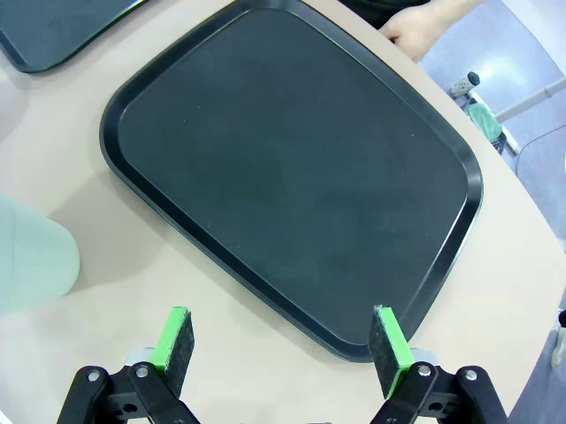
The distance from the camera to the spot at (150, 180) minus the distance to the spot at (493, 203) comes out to -83mm.
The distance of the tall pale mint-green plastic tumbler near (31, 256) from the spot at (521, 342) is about 507mm.
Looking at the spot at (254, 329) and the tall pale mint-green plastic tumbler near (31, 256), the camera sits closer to the tall pale mint-green plastic tumbler near (31, 256).
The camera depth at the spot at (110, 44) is 260mm.
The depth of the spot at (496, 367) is 298mm.
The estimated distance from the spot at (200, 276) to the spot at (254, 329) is 61mm.
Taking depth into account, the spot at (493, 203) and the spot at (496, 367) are 203mm apart.
